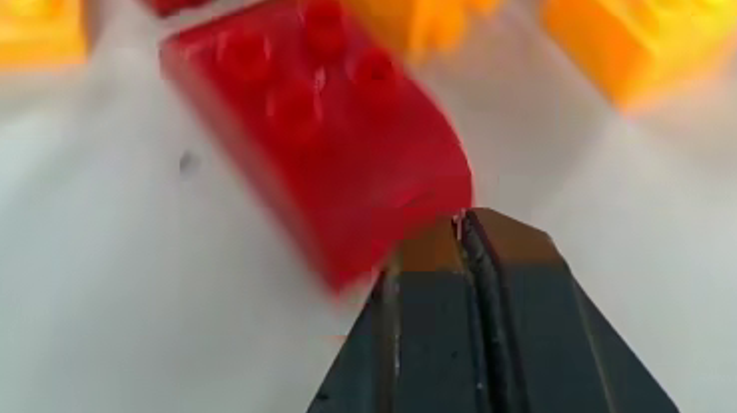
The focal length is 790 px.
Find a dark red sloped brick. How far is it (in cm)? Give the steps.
Location: (320, 126)
Edges: (244, 177), (396, 64)
Span in the image = √((396 - 244)² + (177 - 64)²) = 189 px
Physical span ≈ 3.2 cm
Depth = focal length × physical span / span in the image = 790 × 3.2 / 189 = 13.4 cm
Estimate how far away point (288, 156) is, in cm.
12.5
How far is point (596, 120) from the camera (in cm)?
16.3
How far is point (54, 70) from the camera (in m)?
0.157
